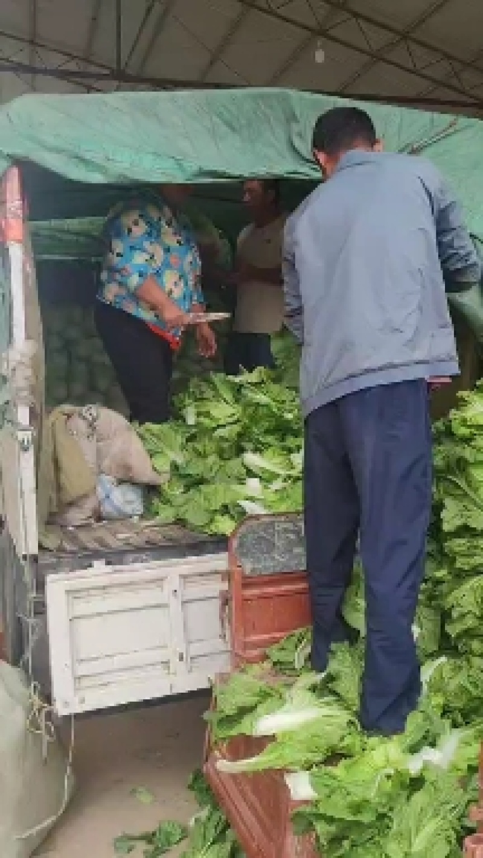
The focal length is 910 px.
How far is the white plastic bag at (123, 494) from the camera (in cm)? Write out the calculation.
Opposite edges: (97, 496), (143, 496)
Actual size ≈ 20.3 cm
Apparent size = 143 - 97 = 46 px
Depth = focal length · actual size / apparent size = 910 · 20.3 / 46 = 401.6 cm
